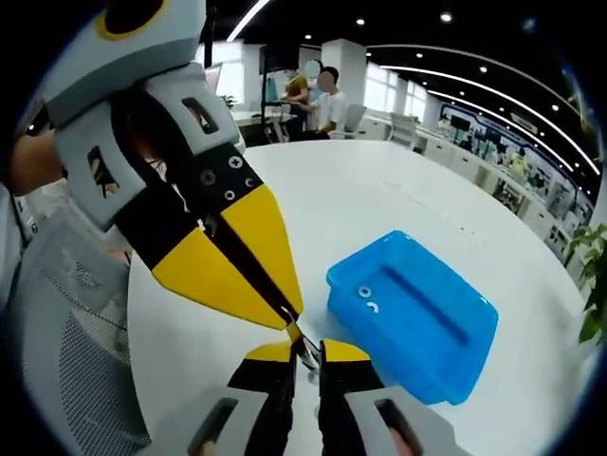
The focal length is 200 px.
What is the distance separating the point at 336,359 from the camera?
7.8 centimetres

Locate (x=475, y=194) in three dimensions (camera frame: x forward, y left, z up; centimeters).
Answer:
(54.4, -64.3, 17.9)

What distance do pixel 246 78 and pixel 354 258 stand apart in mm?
4137

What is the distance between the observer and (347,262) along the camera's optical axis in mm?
185

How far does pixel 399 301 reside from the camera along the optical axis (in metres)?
0.21

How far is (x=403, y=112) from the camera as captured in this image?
12.972 ft

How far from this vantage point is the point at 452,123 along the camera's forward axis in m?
2.95

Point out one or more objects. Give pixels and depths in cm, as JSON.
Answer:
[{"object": "tweezers", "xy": [304, 348], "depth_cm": 8.8}]

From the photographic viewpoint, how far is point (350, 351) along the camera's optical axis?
8.4 centimetres

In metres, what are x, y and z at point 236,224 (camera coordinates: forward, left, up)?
(0.061, 0.022, 0.005)

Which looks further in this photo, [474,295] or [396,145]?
[396,145]

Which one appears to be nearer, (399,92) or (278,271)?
(278,271)

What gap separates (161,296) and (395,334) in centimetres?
27.1

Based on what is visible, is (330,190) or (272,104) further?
(272,104)

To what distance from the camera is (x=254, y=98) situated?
3028mm

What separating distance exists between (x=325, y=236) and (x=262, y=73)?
6.566 feet

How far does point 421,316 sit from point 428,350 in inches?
1.66

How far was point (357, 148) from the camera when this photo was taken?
0.72 metres
